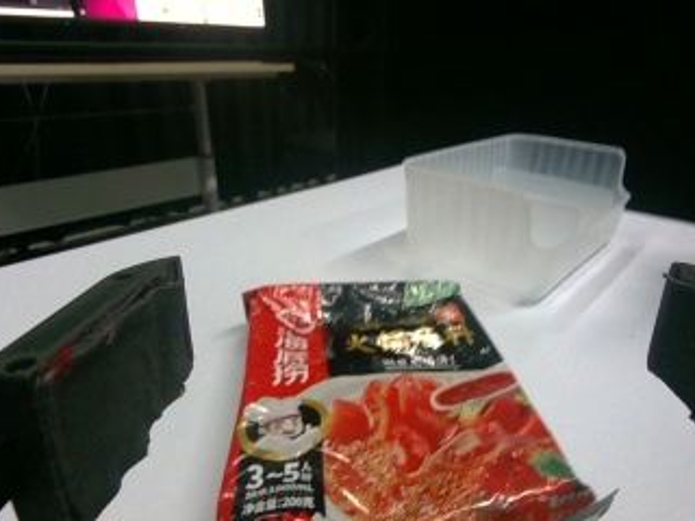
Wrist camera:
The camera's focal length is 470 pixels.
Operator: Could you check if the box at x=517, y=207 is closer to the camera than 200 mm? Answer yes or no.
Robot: no
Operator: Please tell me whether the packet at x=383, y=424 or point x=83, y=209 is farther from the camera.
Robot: point x=83, y=209
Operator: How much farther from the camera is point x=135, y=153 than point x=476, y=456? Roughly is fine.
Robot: around 1785 mm
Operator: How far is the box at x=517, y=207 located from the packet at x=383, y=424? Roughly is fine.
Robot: around 199 mm
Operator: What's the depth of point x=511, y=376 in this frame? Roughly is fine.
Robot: around 241 mm
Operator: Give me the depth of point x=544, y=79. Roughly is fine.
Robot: around 1048 mm
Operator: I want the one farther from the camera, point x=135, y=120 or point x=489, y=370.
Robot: point x=135, y=120
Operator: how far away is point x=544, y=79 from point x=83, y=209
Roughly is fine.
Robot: around 1540 mm
